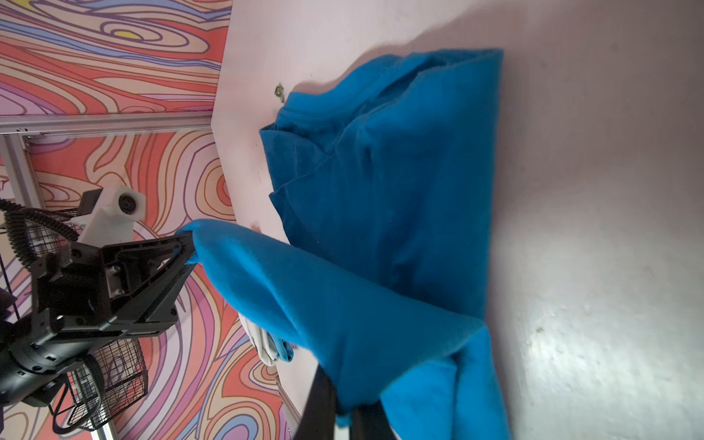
1. What's the depth of the spot at pixel x=467, y=80 in this frame (mm)? Tell me briefly.
Approximately 98 mm.
2. How far into the scene is the spot at pixel x=557, y=108, counting from the camera (mm)? Tell me briefly.
The spot at pixel x=557, y=108 sits about 87 mm away.
3. Which object lies further away from the lens, the spot at pixel x=617, y=373 or the spot at pixel x=146, y=351? Tell me briefly.
The spot at pixel x=146, y=351 is more distant.
4. which is nearer, the spot at pixel x=516, y=86 or the spot at pixel x=90, y=400
Tell me briefly.
The spot at pixel x=516, y=86, it seems.
5. Depth of the spot at pixel x=625, y=248 from the viewer (mm)? Tell me briefly.
Approximately 81 mm.
6. Based on this photo, what's the distance between the spot at pixel x=625, y=248 and the spot at pixel x=467, y=80 (mm)? Tell me briefly.
The distance is about 77 mm.
7. what is distance between the spot at pixel x=557, y=108 and the spot at pixel x=617, y=373
In mm, please. Tell me briefly.
About 93 mm apart.
